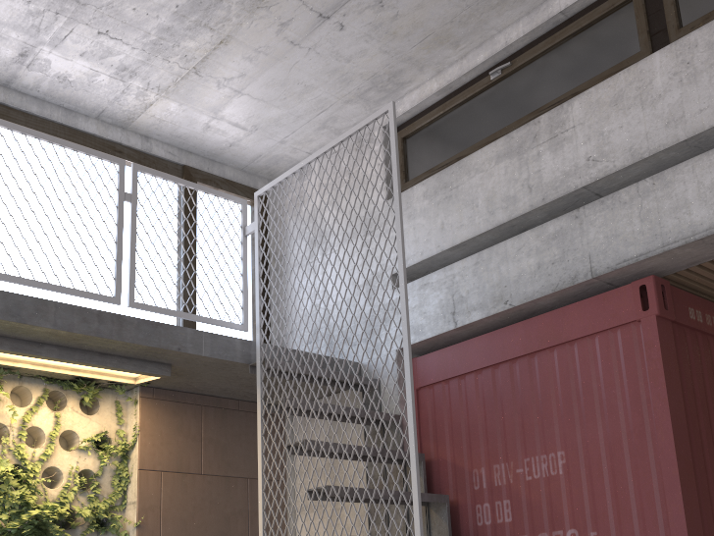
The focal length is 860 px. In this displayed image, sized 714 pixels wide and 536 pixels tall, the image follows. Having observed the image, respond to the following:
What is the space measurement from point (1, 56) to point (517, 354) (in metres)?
3.85

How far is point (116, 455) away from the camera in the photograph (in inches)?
219

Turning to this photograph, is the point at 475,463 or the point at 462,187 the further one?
the point at 462,187

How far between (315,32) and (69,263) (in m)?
2.29

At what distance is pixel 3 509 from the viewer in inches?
201

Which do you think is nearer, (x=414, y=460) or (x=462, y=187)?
(x=414, y=460)

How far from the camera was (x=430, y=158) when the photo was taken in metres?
6.24

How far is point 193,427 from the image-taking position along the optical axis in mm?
6002

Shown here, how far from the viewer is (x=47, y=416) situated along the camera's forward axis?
18.1ft

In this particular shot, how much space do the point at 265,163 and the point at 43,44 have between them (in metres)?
2.04

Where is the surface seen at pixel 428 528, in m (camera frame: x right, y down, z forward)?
(0.45, 1.64, 5.28)

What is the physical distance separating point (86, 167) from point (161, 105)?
702 mm

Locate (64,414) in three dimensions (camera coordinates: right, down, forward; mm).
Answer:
(-1926, 964, 5604)

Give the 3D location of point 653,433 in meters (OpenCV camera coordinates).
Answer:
(1.56, 0.87, 4.43)

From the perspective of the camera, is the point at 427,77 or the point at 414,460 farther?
the point at 427,77

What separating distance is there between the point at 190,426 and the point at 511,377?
7.53 ft

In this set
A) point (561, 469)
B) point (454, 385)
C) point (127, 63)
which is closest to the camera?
point (561, 469)

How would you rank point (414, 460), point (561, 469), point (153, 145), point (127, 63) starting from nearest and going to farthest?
point (414, 460), point (561, 469), point (127, 63), point (153, 145)

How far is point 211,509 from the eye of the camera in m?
5.87

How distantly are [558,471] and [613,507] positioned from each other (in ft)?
1.32

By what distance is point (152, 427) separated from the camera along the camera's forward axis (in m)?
5.79

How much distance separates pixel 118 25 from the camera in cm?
562

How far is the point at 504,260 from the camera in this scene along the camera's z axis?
5.34 metres
